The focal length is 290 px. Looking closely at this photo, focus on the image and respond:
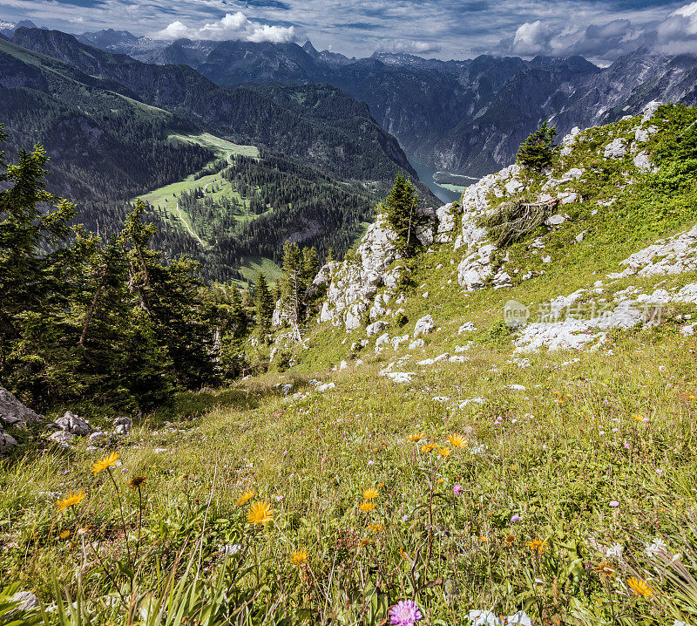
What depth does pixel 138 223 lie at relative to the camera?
16.9 meters

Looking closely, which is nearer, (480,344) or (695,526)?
(695,526)

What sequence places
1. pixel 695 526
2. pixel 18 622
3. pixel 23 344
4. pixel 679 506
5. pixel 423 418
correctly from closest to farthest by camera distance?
1. pixel 18 622
2. pixel 695 526
3. pixel 679 506
4. pixel 423 418
5. pixel 23 344

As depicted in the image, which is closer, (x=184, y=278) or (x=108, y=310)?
(x=108, y=310)

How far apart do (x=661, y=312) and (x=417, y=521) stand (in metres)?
11.4

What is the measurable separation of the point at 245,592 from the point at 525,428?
456 centimetres

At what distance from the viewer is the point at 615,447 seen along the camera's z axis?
140 inches

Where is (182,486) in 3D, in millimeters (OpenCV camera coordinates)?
(-2338, 2448, 4090)

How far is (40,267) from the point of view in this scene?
464 inches

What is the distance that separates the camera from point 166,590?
1.42 metres

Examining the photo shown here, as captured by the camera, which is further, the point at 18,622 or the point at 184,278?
the point at 184,278

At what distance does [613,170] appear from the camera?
22.9 m

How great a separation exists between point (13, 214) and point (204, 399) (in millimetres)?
10163

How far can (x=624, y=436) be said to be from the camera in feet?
12.2

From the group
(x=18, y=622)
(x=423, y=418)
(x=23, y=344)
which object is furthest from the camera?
(x=23, y=344)

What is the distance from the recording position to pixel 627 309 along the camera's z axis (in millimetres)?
9906

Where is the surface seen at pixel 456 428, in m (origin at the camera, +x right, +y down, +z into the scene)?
(2.01, 2.14, 5.39)

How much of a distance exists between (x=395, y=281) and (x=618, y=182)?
61.3 feet

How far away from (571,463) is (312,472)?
3.44 m

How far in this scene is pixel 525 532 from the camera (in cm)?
269

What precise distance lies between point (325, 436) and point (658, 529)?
187 inches

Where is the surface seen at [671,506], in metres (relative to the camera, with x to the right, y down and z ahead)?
(2.75, 1.64, 2.47)

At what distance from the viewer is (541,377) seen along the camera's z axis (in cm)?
754
